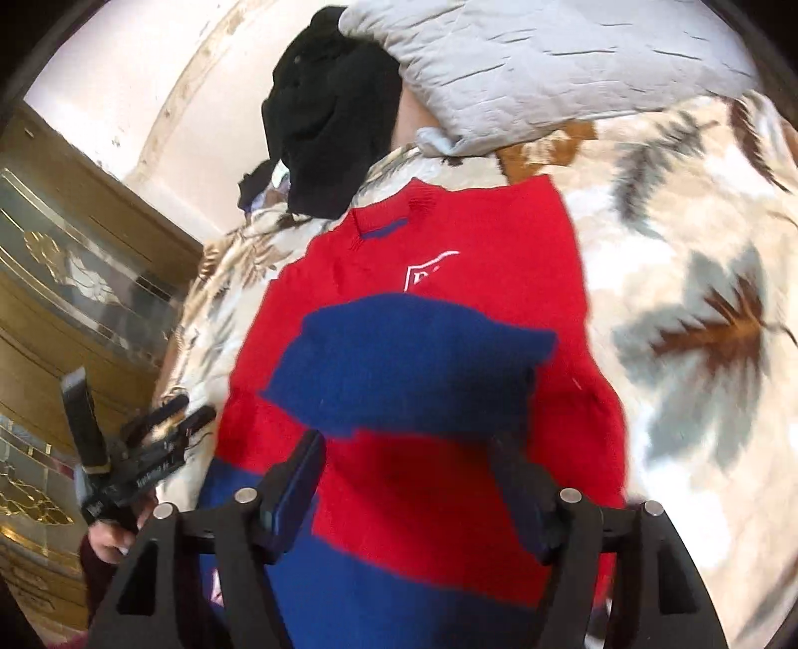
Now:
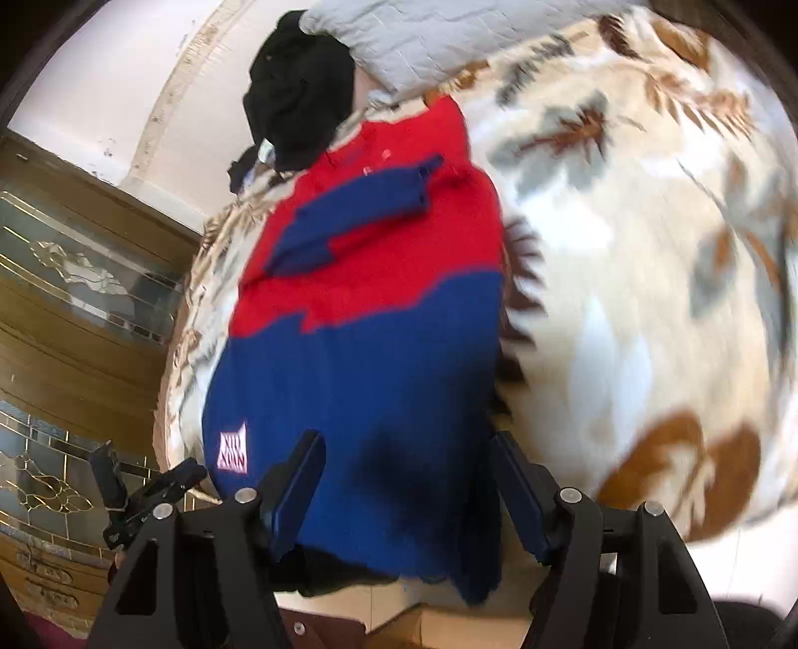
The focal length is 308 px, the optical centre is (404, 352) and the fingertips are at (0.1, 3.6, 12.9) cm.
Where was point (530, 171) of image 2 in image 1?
[673, 404]
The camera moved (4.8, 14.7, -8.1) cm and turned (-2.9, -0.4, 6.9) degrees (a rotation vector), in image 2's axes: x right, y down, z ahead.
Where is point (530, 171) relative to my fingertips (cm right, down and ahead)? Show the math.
In image 1: (673, 404)
Lens distortion: too large to triangulate
Depth by eye ≈ 19.6 cm
Right of the camera ≈ 9.9 cm
Down from the camera ≈ -14.1 cm
From the fingertips = (right, down, depth) - fingertips = (9.9, -14.1, 19.6) - (0.1, 3.6, 12.9) = (9.8, -17.7, 6.7) cm
Would the fingertips close on that exact spot? no
